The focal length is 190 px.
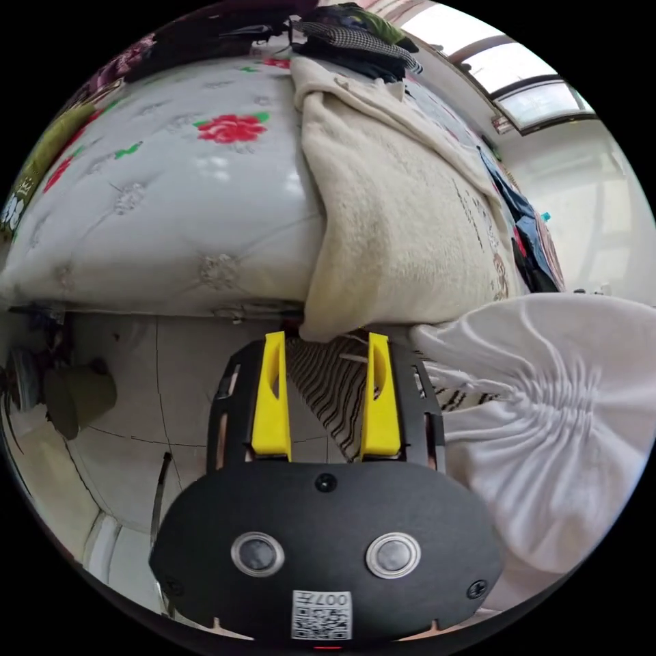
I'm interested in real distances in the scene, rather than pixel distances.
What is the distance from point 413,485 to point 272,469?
44mm

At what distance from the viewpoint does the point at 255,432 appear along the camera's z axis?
0.065 meters

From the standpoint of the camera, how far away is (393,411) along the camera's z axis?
7.4 cm

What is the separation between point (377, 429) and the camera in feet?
0.223

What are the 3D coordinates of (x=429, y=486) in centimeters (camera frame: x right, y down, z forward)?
(3.1, 4.8, 4.4)

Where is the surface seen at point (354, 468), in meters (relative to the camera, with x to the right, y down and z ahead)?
(0.008, 0.041, 0.050)

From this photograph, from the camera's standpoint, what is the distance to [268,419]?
0.230 ft

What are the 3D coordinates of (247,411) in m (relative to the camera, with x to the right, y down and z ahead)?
(-0.034, 0.032, 0.071)

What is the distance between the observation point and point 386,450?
0.062 m

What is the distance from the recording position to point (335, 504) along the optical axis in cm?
4.1

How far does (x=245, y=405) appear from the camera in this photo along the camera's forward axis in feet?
0.241

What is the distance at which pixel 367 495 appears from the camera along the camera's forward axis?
0.141ft

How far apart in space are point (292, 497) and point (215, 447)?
0.037m

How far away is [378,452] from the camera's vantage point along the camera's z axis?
0.062m
